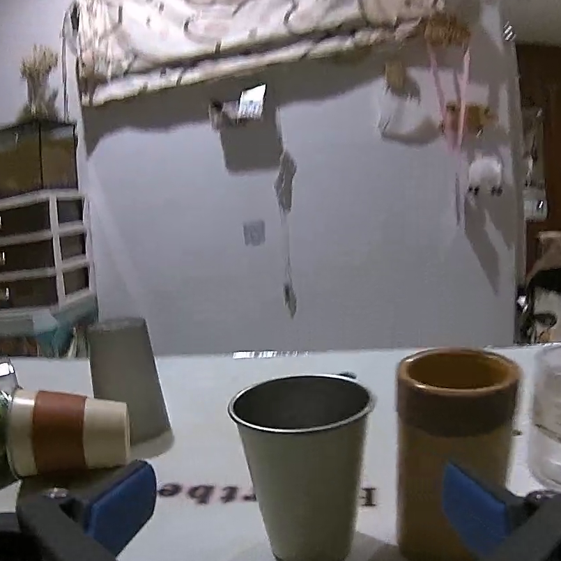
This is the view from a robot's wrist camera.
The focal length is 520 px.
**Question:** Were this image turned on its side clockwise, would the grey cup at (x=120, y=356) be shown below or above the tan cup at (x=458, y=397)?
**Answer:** Above.

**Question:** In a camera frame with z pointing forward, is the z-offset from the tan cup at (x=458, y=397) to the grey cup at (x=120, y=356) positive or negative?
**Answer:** Positive.

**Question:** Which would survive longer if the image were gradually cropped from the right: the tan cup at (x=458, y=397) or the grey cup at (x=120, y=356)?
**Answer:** The grey cup.

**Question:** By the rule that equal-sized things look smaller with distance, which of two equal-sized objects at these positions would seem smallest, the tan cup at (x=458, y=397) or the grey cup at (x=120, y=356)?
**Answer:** The grey cup.

